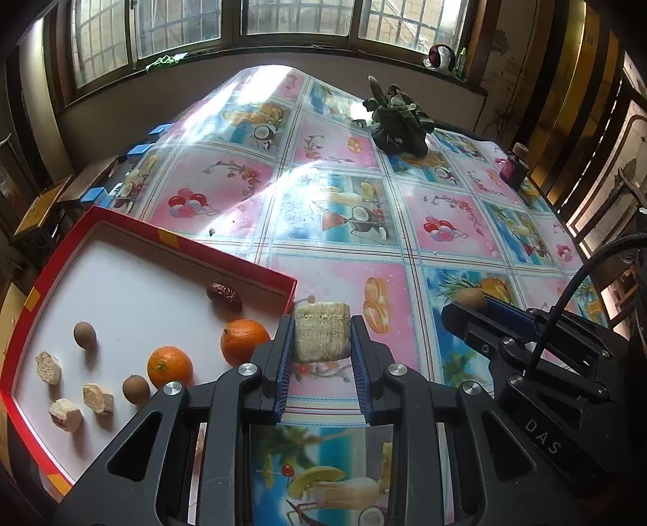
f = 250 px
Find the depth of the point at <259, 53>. Around 32.4 in.
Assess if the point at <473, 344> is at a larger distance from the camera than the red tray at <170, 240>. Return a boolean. False
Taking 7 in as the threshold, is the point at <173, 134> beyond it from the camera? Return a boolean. True
